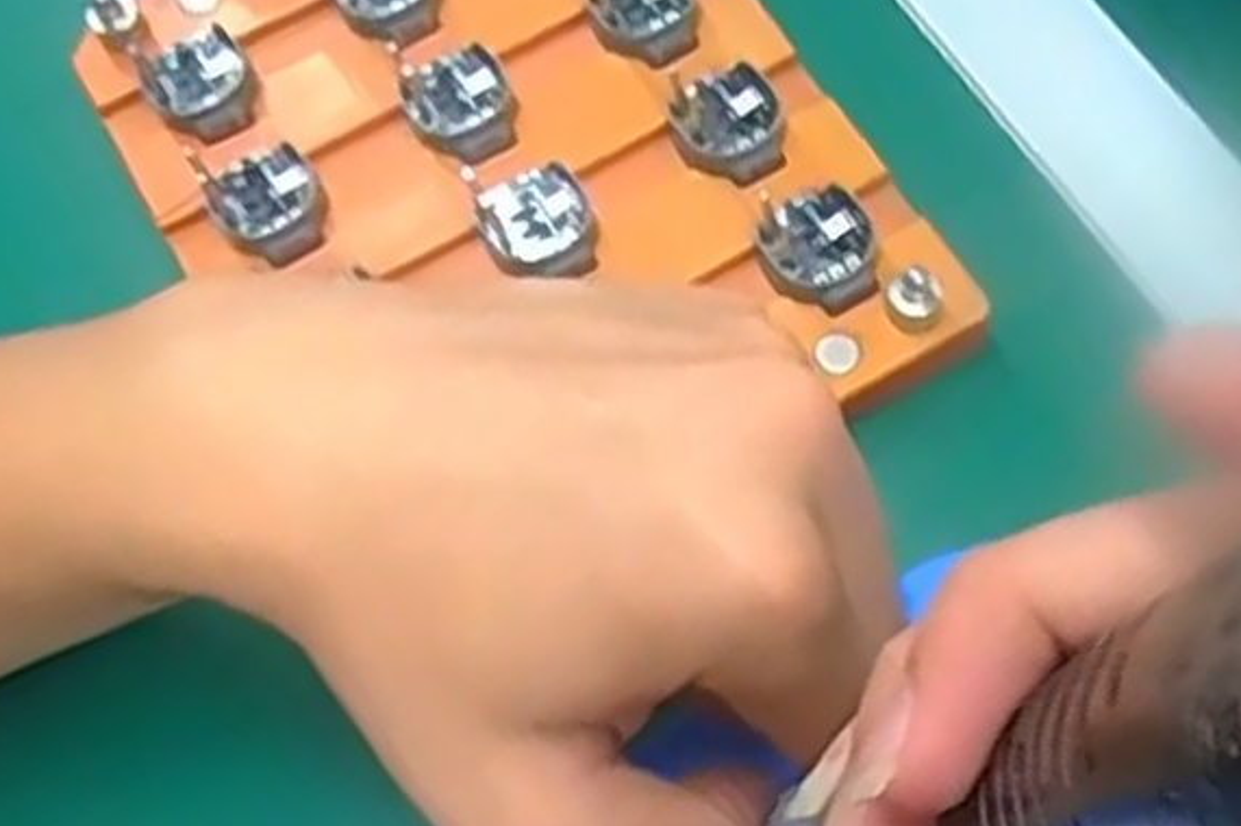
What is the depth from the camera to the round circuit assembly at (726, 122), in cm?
34.6
